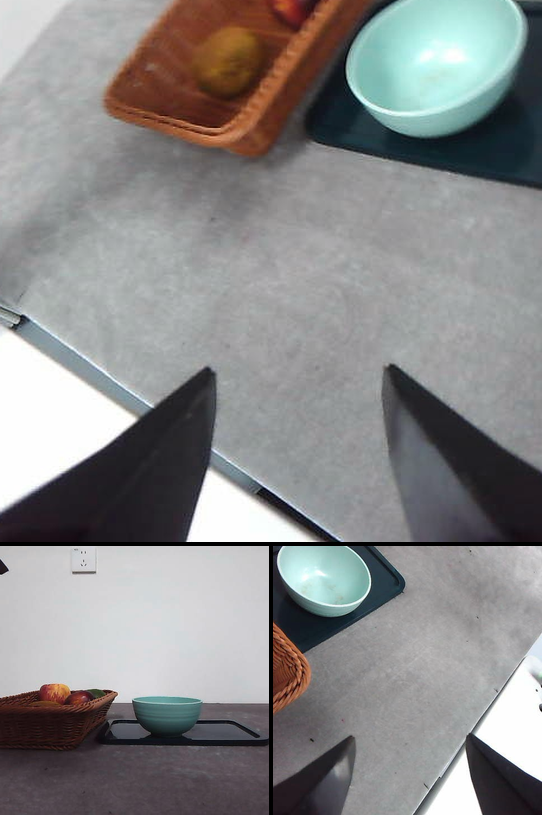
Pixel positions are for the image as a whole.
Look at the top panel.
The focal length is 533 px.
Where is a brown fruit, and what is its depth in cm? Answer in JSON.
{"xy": [229, 59], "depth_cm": 48.0}
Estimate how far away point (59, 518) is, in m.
0.07
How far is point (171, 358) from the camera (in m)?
0.41
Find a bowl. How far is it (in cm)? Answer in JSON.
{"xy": [438, 56], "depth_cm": 42.5}
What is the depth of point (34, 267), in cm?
52.8
